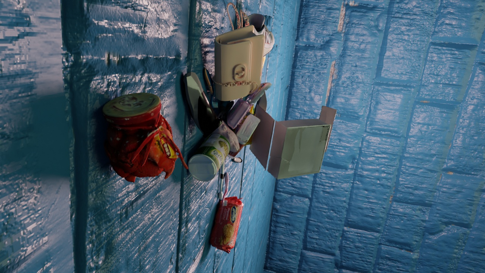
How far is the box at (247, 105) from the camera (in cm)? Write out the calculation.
Edge pixels: (268, 82), (230, 128)
Physical size ≈ 16.2 cm
Size in the image = √((268 - 230)² + (128 - 82)²) = 60 px
Focal length ≈ 350 px
Distance = focal length · physical size / size in the image = 350 · 16.2 / 60 = 94.5 cm
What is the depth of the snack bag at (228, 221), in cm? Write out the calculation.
Edge pixels: (234, 196), (220, 249)
Physical size ≈ 17.5 cm
Size in the image = √((234 - 220)² + (249 - 196)²) = 55 px
Distance = focal length · physical size / size in the image = 350 · 17.5 / 55 = 111.4 cm
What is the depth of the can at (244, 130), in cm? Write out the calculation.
Edge pixels: (258, 118), (239, 143)
Physical size ≈ 10.4 cm
Size in the image = √((258 - 239)² + (143 - 118)²) = 31 px
Distance = focal length · physical size / size in the image = 350 · 10.4 / 31 = 117.4 cm
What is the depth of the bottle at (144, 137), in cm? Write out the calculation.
Edge pixels: (130, 93), (165, 178)
Physical size ≈ 11.9 cm
Size in the image = √((165 - 130)² + (178 - 93)²) = 92 px
Distance = focal length · physical size / size in the image = 350 · 11.9 / 92 = 45.3 cm
